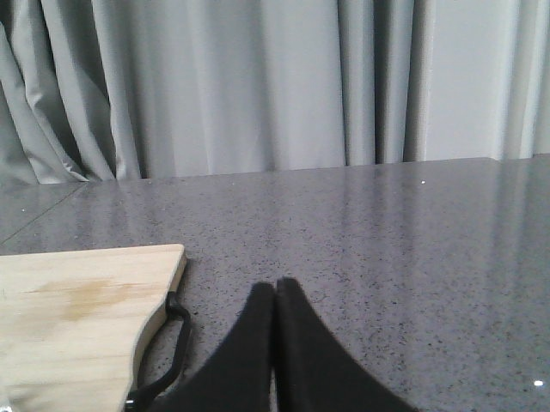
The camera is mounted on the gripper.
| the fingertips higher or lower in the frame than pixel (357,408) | higher |
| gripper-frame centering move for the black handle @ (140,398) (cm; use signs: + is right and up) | (-7, -11) |
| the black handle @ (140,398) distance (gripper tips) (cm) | 15 |
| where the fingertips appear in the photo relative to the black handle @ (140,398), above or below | above |
